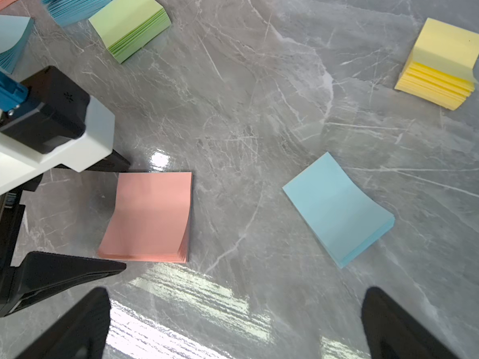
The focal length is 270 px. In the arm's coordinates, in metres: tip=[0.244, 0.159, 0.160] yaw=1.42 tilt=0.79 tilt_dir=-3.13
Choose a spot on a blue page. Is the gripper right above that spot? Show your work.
Blue page: at (348, 220)
Where the gripper would land: (266, 266)
Gap right in the image ≈ 0.067 m
Gap up in the image ≈ 0.036 m
Image right, in the arm's axes = (cos(yaw), sin(yaw)) = (cos(1.42), sin(1.42)) = (0.150, 0.989)
Image up, in the arm's axes = (-sin(yaw), cos(yaw)) = (-0.989, 0.150)
Move = gap right × image right + gap up × image up = 0.067 × (0.150, 0.989) + 0.036 × (-0.989, 0.150) = (-0.026, 0.072) m
Target = tip + move = (0.244, 0.159) + (-0.026, 0.072) = (0.218, 0.231) m
Distance to move = √((-0.026)² + 0.072²) = 0.077 m
Lined up (within 0.02 m)? 0.077 ≥ 0.02, so no
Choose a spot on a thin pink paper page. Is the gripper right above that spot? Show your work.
Thin pink paper page: at (148, 224)
Where the gripper would land: (266, 266)
Gap right in the image ≈ -0.110 m
Gap up in the image ≈ 0.034 m
Image right, in the arm's axes = (cos(yaw), sin(yaw)) = (cos(1.42), sin(1.42)) = (0.150, 0.989)
Image up, in the arm's axes = (-sin(yaw), cos(yaw)) = (-0.989, 0.150)
Move = gap right × image right + gap up × image up = -0.110 × (0.150, 0.989) + 0.034 × (-0.989, 0.150) = (-0.050, -0.104) m
Target = tip + move = (0.244, 0.159) + (-0.050, -0.104) = (0.194, 0.055) m
Distance to move = √((-0.050)² + (-0.104)²) = 0.115 m
Lined up (within 0.02 m)? 0.115 ≥ 0.02, so no
